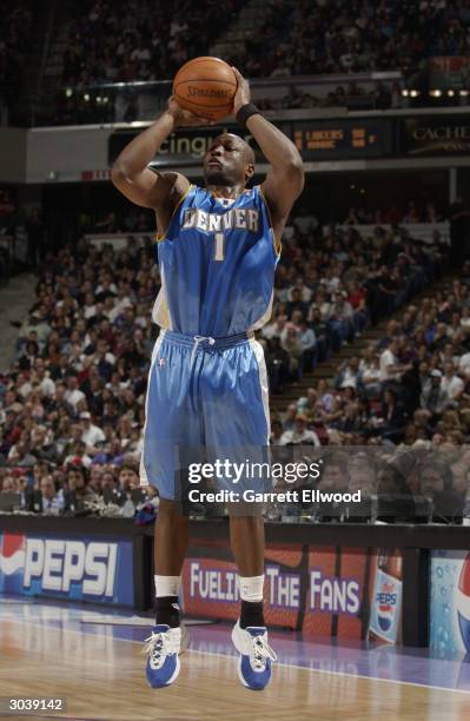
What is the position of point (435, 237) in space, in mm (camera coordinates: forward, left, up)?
(21531, -3326, 2044)

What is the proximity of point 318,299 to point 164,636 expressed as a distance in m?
13.4

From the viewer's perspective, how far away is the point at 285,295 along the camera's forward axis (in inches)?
789

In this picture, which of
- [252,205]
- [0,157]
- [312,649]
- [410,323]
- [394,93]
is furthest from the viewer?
[0,157]

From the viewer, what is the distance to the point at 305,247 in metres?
22.3

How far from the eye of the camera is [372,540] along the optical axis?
10703 mm

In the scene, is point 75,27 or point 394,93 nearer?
point 394,93

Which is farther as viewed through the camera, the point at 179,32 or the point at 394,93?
the point at 179,32

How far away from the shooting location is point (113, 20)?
27.5 metres

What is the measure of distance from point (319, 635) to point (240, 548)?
5216mm

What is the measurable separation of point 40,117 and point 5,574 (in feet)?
43.7

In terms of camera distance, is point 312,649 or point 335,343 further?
point 335,343

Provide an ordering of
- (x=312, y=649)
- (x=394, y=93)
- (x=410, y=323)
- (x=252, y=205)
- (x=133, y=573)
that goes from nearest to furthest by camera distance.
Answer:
(x=252, y=205) → (x=312, y=649) → (x=133, y=573) → (x=410, y=323) → (x=394, y=93)

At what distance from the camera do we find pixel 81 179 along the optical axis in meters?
25.8

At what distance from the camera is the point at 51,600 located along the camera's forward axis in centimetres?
1400

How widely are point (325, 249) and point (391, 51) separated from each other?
3.90 metres

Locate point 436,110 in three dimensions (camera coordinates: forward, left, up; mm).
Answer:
(20719, -3219, 4000)

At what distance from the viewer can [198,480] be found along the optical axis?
6.19 metres

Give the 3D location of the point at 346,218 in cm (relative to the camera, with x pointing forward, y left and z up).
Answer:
(2658, -229, 291)

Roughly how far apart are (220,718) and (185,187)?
2536 millimetres

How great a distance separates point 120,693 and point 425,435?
7.18 meters

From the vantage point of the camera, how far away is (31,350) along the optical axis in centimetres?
2125

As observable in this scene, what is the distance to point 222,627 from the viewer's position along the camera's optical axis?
1150cm
